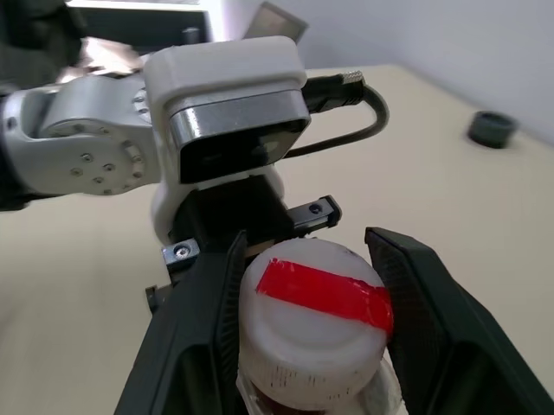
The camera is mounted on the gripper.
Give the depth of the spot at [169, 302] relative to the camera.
2.7 inches.
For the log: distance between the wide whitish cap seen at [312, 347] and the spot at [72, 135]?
6.0 inches.
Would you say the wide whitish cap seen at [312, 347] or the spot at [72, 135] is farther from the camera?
The spot at [72, 135].
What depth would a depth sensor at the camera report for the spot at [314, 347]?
3.0 inches.
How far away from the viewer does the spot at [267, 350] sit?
3.0 inches.
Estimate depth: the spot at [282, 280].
3.3 inches.
